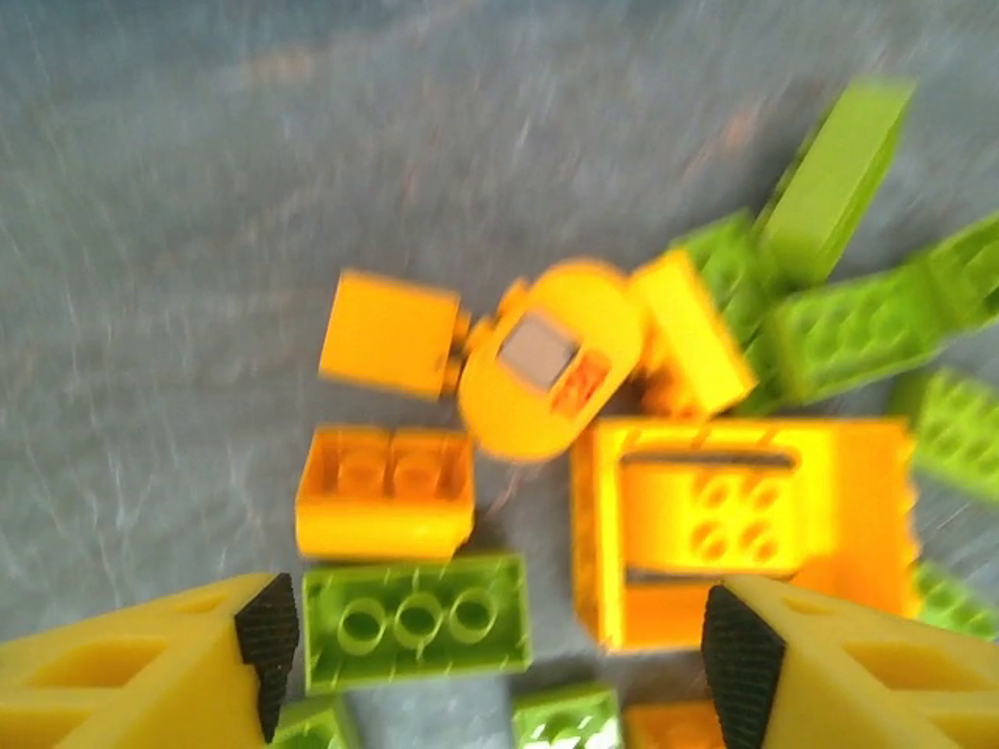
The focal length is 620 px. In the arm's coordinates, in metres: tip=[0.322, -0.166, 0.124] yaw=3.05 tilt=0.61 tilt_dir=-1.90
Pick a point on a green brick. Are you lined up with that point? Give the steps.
Green brick: at (383, 623)
Going straight down, the gripper lands at: (458, 539)
Gap right in the picture ≈ -0.021 m
Gap up in the picture ≈ -0.023 m
Picture right, in the arm's axes = (cos(yaw), sin(yaw)) = (cos(3.05), sin(3.05)) = (-0.996, 0.091)
Picture up, in the arm's axes = (-sin(yaw), cos(yaw)) = (-0.091, -0.996)
Move = gap right · picture right + gap up · picture up = -0.021 · (-0.996, 0.091) + (-0.023) · (-0.091, -0.996) = (0.023, 0.021) m
New position = tip + move = (0.322, -0.166) + (0.023, 0.021) = (0.345, -0.145) m
Distance to move = √(0.023² + 0.021²) = 0.031 m
Lined up (within 0.02 m)? 0.031 ≥ 0.02, so no
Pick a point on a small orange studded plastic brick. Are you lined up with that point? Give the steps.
Small orange studded plastic brick: at (684, 724)
Going straight down, the gripper lands at: (458, 539)
Gap right in the picture ≈ 0.072 m
Gap up in the picture ≈ -0.061 m
Picture right, in the arm's axes = (cos(yaw), sin(yaw)) = (cos(3.05), sin(3.05)) = (-0.996, 0.091)
Picture up, in the arm's axes = (-sin(yaw), cos(yaw)) = (-0.091, -0.996)
Move = gap right · picture right + gap up · picture up = 0.072 · (-0.996, 0.091) + (-0.061) · (-0.091, -0.996) = (-0.066, 0.067) m
New position = tip + move = (0.322, -0.166) + (-0.066, 0.067) = (0.256, -0.099) m
Distance to move = √((-0.066)² + 0.067²) = 0.094 m
Lined up (within 0.02 m)? 0.094 ≥ 0.02, so no
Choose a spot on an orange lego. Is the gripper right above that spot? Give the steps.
Orange lego: at (383, 495)
Going straight down, the gripper lands at: (458, 539)
Gap right in the picture ≈ -0.021 m
Gap up in the picture ≈ 0.012 m
Picture right, in the arm's axes = (cos(yaw), sin(yaw)) = (cos(3.05), sin(3.05)) = (-0.996, 0.091)
Picture up, in the arm's axes = (-sin(yaw), cos(yaw)) = (-0.091, -0.996)
Move = gap right · picture right + gap up · picture up = -0.021 · (-0.996, 0.091) + 0.012 · (-0.091, -0.996) = (0.020, -0.014) m
New position = tip + move = (0.322, -0.166) + (0.020, -0.014) = (0.342, -0.180) m
Distance to move = √(0.020² + (-0.014)²) = 0.024 m
Lined up (within 0.02 m)? 0.024 ≥ 0.02, so no
